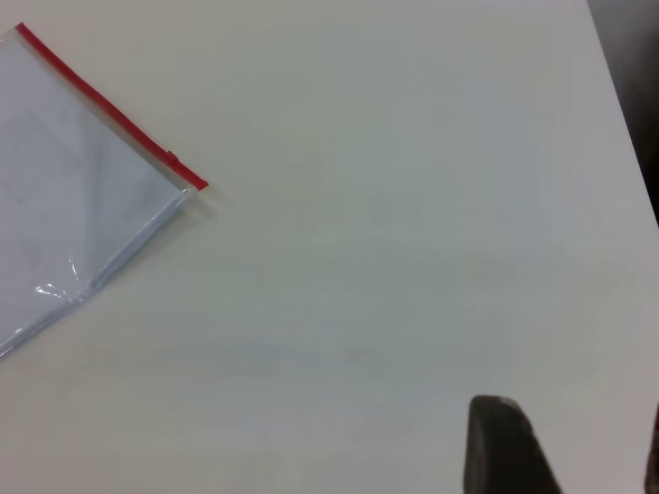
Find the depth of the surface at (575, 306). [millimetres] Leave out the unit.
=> 528
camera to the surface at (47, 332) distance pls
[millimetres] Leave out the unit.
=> 515
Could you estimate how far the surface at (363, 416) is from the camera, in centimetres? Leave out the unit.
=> 48.2
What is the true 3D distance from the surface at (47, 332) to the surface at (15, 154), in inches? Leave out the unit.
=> 7.2
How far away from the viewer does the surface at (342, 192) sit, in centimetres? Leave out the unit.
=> 58.6
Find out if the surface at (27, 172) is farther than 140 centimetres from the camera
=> no
